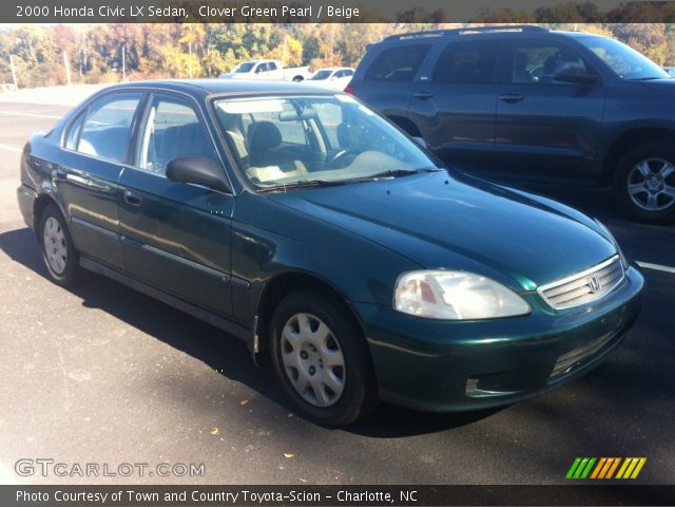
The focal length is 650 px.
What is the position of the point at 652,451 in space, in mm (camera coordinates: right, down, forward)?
(1418, 891, 2941)

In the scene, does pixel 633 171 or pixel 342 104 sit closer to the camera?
pixel 342 104

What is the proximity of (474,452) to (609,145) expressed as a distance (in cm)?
480

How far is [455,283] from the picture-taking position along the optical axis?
111 inches

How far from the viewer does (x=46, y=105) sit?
1265 inches

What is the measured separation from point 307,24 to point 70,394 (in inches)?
2469

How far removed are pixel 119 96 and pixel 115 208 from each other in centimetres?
94

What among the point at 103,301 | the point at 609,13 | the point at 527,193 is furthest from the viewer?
the point at 609,13

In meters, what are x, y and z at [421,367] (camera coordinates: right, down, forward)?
(0.35, 0.48, 2.75)

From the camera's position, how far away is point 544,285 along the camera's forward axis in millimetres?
2895

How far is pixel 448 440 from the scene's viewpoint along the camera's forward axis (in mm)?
3062

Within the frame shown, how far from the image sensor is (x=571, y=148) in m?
6.95

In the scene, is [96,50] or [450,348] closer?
[450,348]

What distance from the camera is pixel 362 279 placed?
114 inches

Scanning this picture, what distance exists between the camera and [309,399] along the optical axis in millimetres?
3266

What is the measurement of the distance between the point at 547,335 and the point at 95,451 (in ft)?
6.92

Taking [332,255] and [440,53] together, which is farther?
[440,53]

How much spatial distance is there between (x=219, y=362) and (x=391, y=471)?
1457mm

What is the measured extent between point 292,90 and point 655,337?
111 inches

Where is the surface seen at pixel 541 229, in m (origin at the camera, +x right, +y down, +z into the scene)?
(1.04, -0.12, 3.33)

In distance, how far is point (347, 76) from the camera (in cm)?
3584

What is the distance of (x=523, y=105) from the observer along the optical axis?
283 inches

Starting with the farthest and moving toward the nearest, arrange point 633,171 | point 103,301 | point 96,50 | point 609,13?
point 96,50 → point 609,13 → point 633,171 → point 103,301
